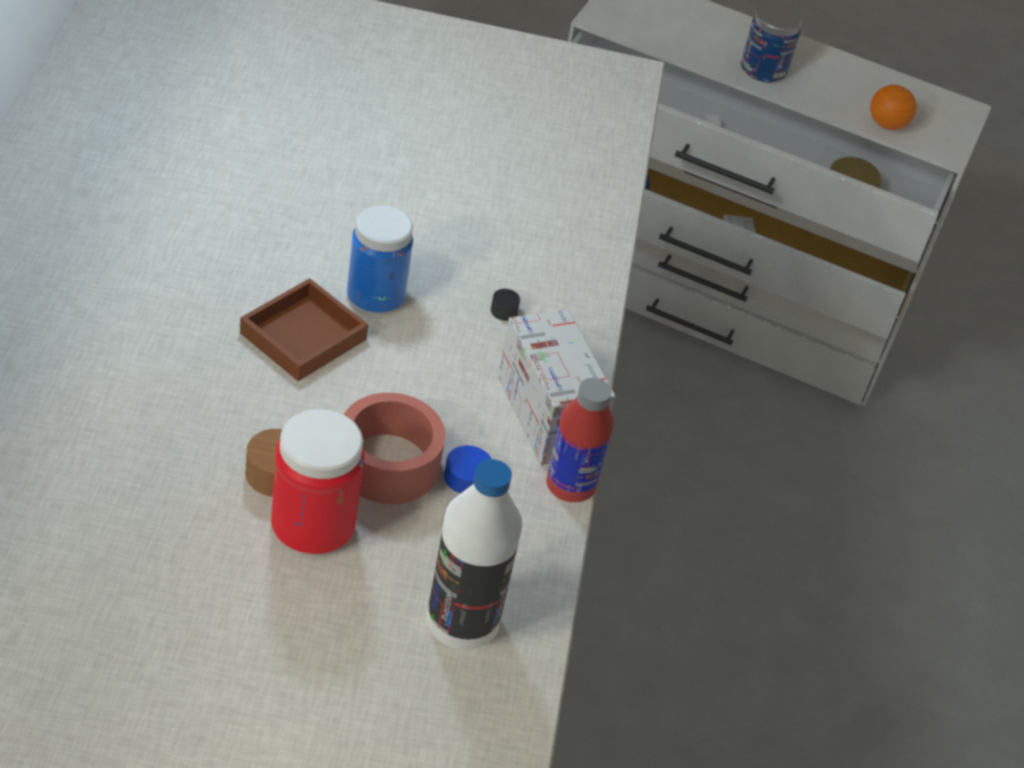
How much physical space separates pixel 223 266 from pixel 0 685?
1.806 feet

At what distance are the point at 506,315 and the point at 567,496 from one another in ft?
0.813

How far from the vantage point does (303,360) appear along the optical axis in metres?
1.750

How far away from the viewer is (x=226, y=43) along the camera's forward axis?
212.7 cm

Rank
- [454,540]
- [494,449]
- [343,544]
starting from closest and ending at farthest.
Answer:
[454,540] → [343,544] → [494,449]

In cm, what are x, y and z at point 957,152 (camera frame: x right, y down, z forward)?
(71.0, -36.9, 284.0)

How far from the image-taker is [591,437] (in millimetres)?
1637

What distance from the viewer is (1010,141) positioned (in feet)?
12.545

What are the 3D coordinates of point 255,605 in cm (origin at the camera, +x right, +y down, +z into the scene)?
(-22.5, 19.5, 156.4)

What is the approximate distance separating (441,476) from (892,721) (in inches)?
50.21

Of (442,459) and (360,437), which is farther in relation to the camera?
(442,459)

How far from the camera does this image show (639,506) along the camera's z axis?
2.942 metres

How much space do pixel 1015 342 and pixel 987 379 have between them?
133mm

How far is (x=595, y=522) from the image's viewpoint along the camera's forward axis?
9.527 ft

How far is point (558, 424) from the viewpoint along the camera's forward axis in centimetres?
169.1

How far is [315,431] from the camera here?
1556mm

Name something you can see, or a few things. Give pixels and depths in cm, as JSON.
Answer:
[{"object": "cap", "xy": [505, 304], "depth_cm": 185.2}, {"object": "jar", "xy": [317, 481], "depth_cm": 153.9}]

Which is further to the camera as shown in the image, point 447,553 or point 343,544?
point 343,544
